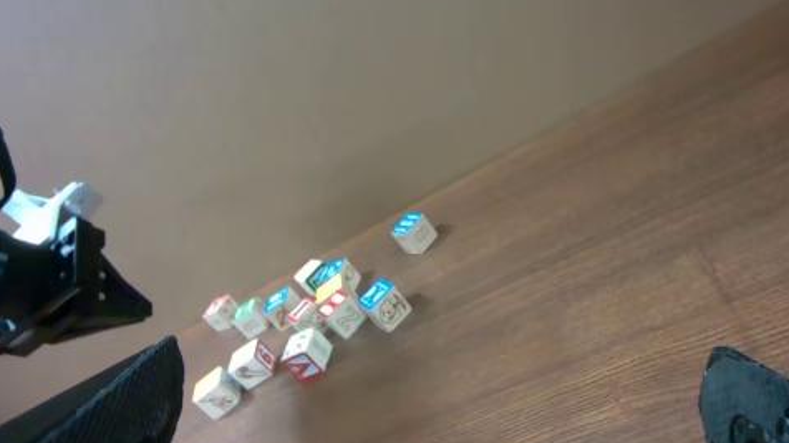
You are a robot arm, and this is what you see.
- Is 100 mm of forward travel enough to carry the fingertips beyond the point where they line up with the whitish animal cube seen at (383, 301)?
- No.
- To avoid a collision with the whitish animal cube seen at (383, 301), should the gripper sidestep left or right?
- Right.
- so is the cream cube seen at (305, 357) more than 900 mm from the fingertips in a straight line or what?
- No.
